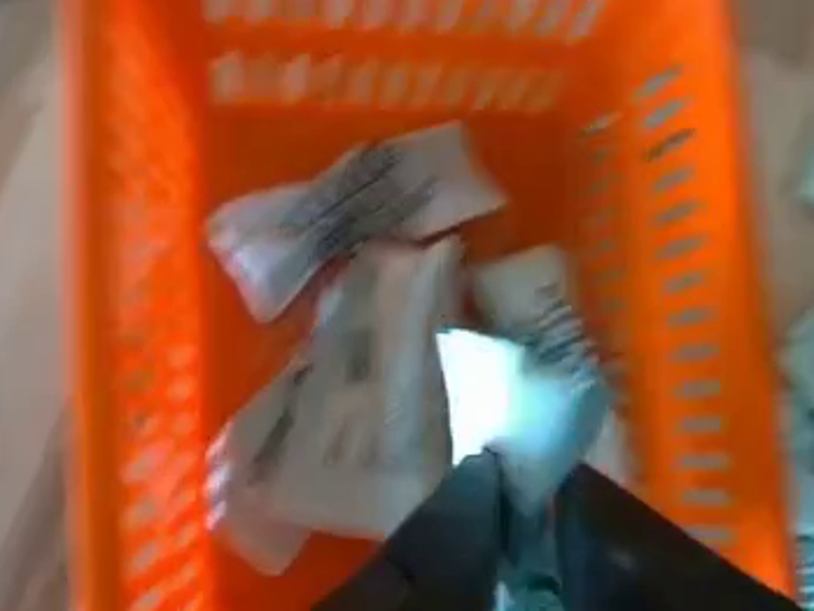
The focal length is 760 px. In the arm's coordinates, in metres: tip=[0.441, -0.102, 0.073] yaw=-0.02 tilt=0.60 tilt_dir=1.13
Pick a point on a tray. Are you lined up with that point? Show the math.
Tray: pixel (99, 292)
Where the gripper would land if lowered vertically: (430, 505)
Gap right in the image ≈ -0.063 m
Gap up in the image ≈ 0.029 m
Image right, in the arm's axes = (cos(yaw), sin(yaw)) = (cos(-0.02), sin(-0.02)) = (1.000, -0.020)
Image up, in the arm's axes = (-sin(yaw), cos(yaw)) = (0.020, 1.000)
Move = gap right × image right + gap up × image up = -0.063 × (1.000, -0.020) + 0.029 × (0.020, 1.000) = (-0.062, 0.030) m
New position = tip + move = (0.441, -0.102) + (-0.062, 0.030) = (0.379, -0.072) m
Length of the move = √((-0.062)² + 0.030²) = 0.069 m
Lined up (within 0.02 m)? 0.069 ≥ 0.02, so no
